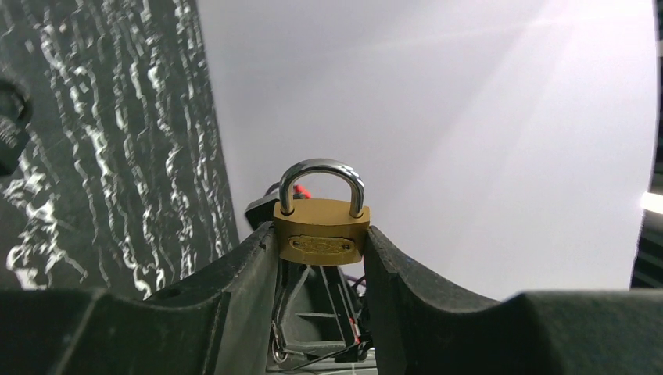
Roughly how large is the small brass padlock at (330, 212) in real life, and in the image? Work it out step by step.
Real span ≈ 3.7 cm
Opposite edges: (274, 212), (369, 212)
Span in the image = 369 - 274 = 95 px
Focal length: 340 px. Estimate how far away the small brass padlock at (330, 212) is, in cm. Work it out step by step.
Depth = focal length × real span / span in the image = 340 × 3.7 / 95 = 13.2 cm
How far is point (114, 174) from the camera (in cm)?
44.9
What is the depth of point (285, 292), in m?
0.236
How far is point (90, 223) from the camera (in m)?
0.400
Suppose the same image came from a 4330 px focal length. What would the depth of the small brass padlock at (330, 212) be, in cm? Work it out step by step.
Depth = focal length × real span / span in the image = 4330 × 3.7 / 95 = 168.6 cm
